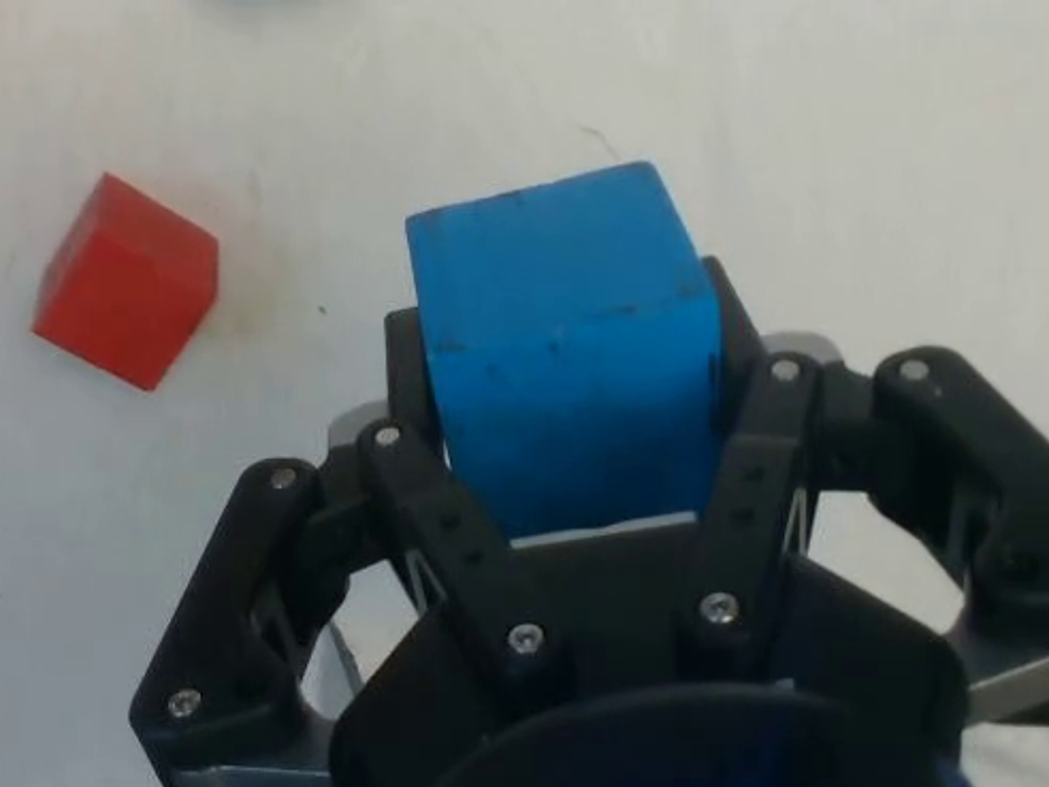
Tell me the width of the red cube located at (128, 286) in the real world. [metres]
Looks like 0.054 metres.

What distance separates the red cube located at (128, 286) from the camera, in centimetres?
Its depth is about 45.9 centimetres.

